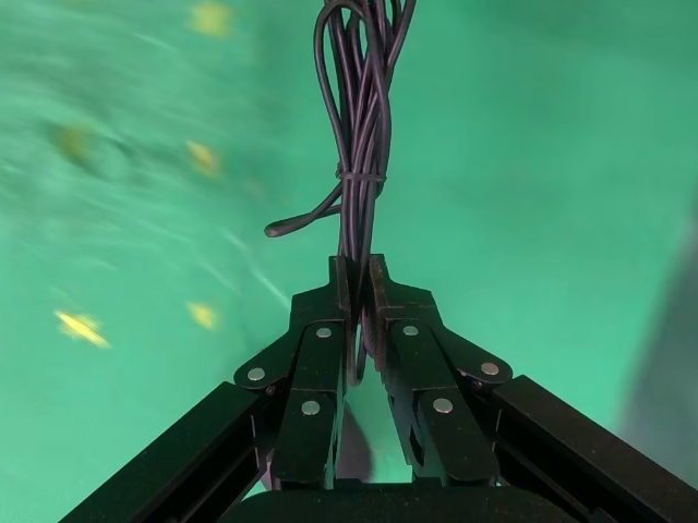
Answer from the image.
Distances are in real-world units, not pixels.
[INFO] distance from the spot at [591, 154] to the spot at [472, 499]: 257mm
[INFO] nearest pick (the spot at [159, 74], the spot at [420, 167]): The spot at [159, 74]
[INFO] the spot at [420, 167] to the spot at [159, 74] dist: 129mm
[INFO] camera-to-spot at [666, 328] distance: 327mm
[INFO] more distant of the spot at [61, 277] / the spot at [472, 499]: The spot at [61, 277]
